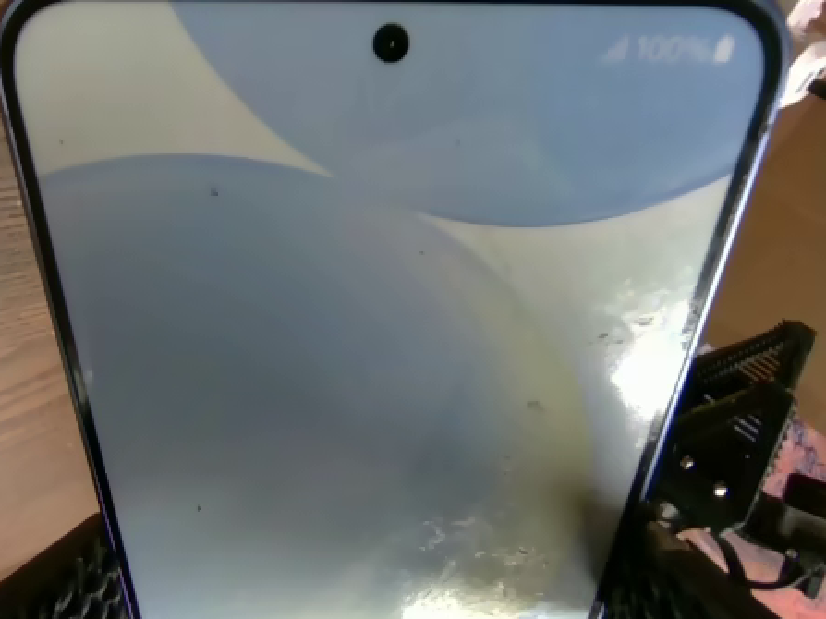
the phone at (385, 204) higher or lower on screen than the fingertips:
higher
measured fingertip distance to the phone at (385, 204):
5.7 cm
